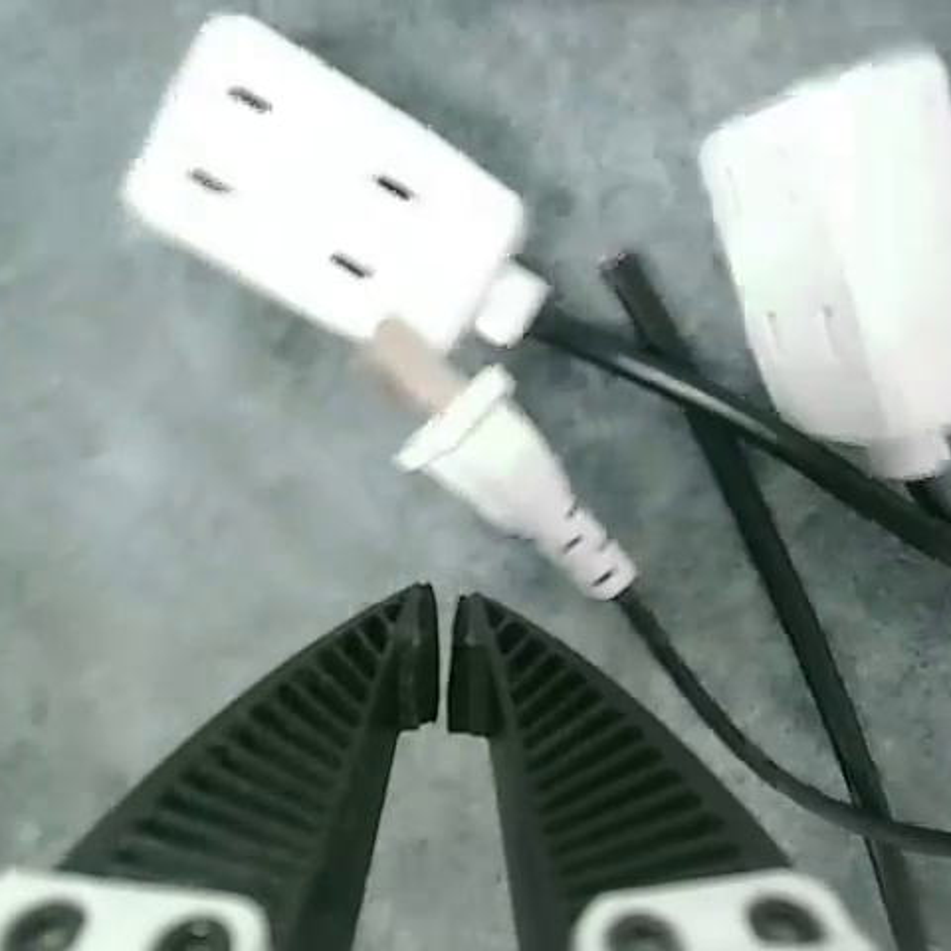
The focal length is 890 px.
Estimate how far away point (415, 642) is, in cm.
11.3
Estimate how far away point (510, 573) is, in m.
0.15
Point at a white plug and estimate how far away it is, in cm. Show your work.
Position in the image: (837, 187)
Edge pixels: (812, 81), (922, 476)
Size in pixels = √((922 − 812)² + (476 − 81)²) = 410 px
Physical size ≈ 5.6 cm
Distance from the camera = focal length × physical size / size in pixels = 890 × 5.6 / 410 = 12.2 cm
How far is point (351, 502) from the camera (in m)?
0.15
